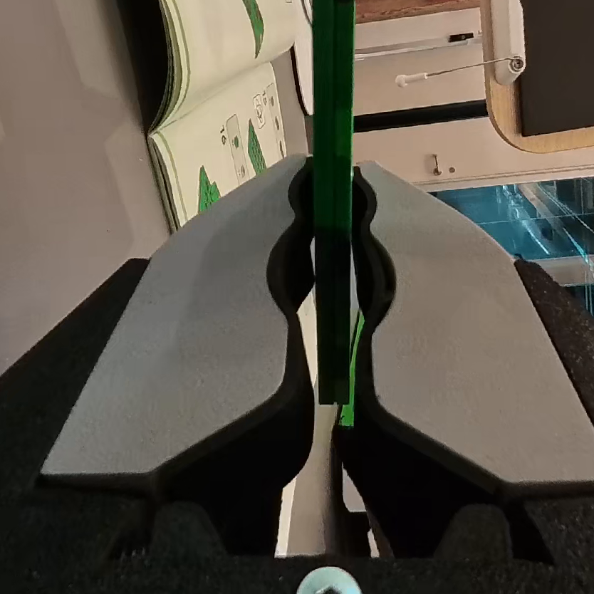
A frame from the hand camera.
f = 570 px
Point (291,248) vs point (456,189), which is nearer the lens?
Point (291,248).

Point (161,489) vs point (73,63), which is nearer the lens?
Point (161,489).

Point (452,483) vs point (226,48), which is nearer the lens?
Point (452,483).

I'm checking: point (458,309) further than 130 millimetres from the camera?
Nope.

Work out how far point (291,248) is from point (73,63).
About 86 millimetres.

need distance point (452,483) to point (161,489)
About 32 millimetres.

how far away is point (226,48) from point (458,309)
About 154 millimetres.

